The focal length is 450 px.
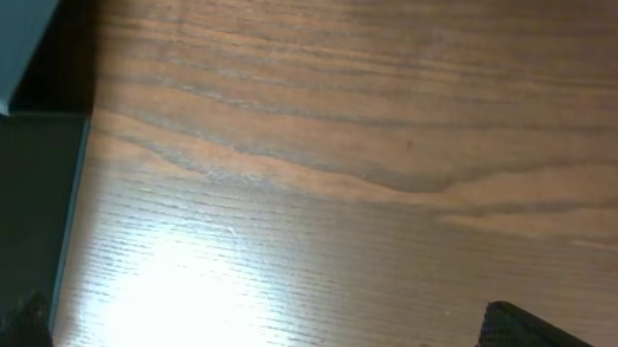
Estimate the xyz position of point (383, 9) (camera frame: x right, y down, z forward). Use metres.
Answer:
(0.042, -0.093, 0.260)

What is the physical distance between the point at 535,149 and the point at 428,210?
6.8 cm

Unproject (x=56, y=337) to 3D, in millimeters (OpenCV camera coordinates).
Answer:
(-172, 112, 288)

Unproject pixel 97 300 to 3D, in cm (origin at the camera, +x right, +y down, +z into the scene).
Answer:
(-14.0, 8.4, 28.5)

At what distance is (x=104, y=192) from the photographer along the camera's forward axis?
0.275 meters

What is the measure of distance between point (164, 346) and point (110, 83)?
173mm

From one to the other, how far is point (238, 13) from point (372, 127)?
103 mm

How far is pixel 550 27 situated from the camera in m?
0.261

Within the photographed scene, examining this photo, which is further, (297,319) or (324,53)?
(297,319)

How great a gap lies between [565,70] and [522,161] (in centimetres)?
5.5

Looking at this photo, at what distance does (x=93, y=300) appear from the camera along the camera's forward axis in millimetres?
285

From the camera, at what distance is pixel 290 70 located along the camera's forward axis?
265 millimetres

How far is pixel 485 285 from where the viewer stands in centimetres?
27.9

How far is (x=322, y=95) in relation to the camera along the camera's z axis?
0.874 ft

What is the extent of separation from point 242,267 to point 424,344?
0.122 meters

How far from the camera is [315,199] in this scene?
0.900 ft

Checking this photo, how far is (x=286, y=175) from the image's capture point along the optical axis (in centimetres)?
27.3

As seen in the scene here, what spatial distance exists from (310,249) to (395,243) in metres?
0.051

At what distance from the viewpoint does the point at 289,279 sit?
0.922 feet
